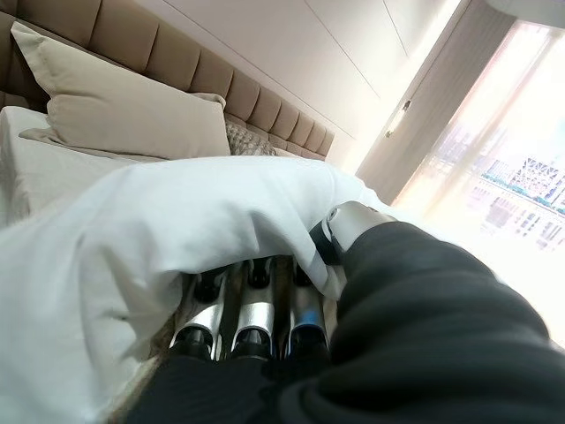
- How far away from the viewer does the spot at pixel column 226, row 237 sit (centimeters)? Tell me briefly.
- Looks like 9.8 centimeters.
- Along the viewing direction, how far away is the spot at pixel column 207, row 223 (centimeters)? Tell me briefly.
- 9.7 centimeters from the camera.
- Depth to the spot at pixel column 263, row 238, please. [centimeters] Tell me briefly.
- Its depth is about 10.5 centimeters.
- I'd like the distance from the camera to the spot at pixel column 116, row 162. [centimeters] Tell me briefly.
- 75.2 centimeters or so.
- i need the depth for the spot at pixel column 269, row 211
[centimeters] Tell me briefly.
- The spot at pixel column 269, row 211 sits about 10.4 centimeters away.
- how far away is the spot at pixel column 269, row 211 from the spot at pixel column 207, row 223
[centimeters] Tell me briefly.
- They're about 2.4 centimeters apart.
